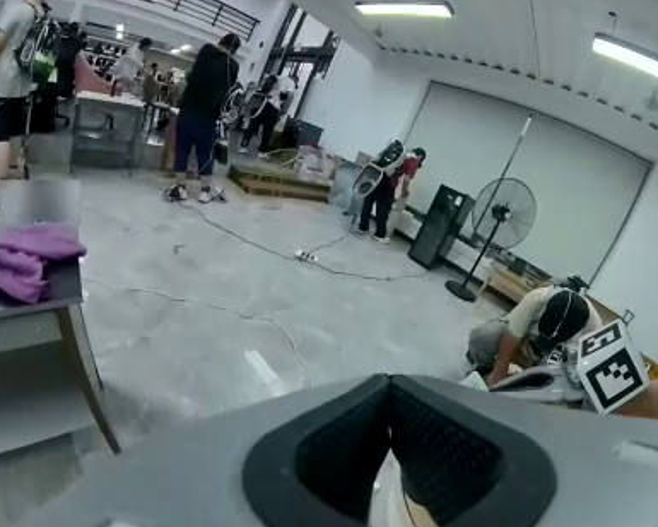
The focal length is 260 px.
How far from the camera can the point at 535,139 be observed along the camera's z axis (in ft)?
8.645

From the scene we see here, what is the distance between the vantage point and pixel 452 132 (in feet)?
11.442

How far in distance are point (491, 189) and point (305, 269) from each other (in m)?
2.236

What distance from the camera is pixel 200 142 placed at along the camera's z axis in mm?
2458

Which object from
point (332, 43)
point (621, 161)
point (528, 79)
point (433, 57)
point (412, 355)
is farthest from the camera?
point (332, 43)

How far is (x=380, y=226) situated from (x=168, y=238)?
254.6cm

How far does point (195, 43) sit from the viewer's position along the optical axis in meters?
5.935

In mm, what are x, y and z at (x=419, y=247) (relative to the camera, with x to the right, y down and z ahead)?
(1187, -213, 3257)

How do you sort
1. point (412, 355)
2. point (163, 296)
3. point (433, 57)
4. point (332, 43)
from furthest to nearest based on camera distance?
point (332, 43) > point (433, 57) > point (412, 355) > point (163, 296)

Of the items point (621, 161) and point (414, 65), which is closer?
point (621, 161)

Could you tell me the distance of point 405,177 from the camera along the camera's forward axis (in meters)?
3.198

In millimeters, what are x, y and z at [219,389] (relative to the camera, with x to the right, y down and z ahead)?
(-482, 533, 1057)

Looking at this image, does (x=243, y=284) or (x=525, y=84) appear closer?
(x=243, y=284)

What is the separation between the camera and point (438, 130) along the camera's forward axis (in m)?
3.641

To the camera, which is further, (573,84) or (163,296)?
(573,84)

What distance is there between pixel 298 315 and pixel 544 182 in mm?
3559

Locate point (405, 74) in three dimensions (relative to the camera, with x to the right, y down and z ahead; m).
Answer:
(1.226, -3.370, 3.784)

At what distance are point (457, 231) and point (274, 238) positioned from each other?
231.3 centimetres

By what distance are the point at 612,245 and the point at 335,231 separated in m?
3.716

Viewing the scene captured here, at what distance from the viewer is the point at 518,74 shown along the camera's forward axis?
2486mm

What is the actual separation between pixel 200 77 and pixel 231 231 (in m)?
1.503

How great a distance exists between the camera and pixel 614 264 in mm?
2064

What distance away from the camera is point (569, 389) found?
19.8 centimetres
